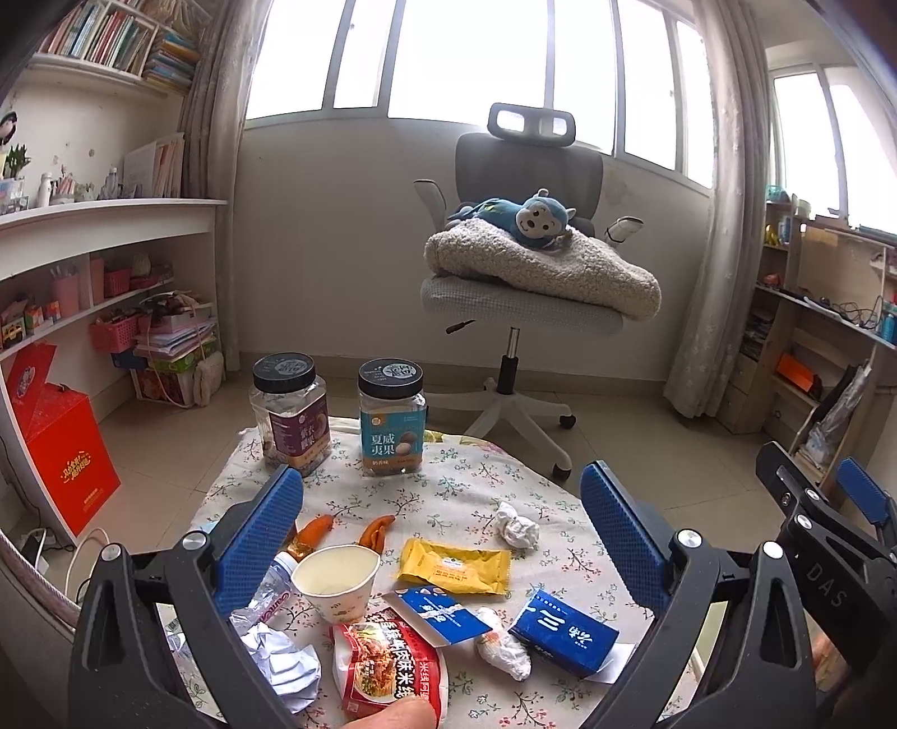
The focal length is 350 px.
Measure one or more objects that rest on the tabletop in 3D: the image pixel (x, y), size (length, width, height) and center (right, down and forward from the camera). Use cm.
blue box: [442, 622], [8.7, 5.3, 6.2], [-1.2, 24.3, 26.2] cm
crumpled white paper: [519, 531], [6.5, 3.3, 3.2], [8.6, 21.4, 40.2] cm

